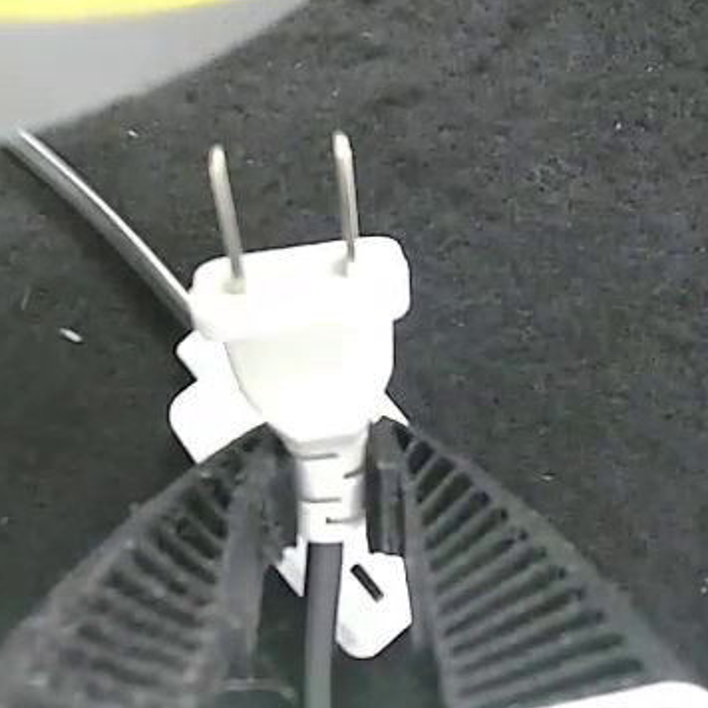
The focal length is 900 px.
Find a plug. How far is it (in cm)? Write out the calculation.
Position in the image: (301, 317)
Opposite edges: (231, 367), (409, 281)
Size in the image = sqrt((409 - 231)^2 + (367 - 281)^2) = 198 px
Physical size ≈ 2.3 cm
Distance from the camera = focal length * physical size / size in the image = 900 * 2.3 / 198 = 10.5 cm
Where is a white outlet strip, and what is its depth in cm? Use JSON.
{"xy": [209, 416], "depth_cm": 14.1}
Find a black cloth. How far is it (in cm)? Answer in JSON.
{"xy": [695, 124], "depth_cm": 17.7}
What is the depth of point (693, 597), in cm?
16.2
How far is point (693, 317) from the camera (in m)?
0.171
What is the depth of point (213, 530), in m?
0.103
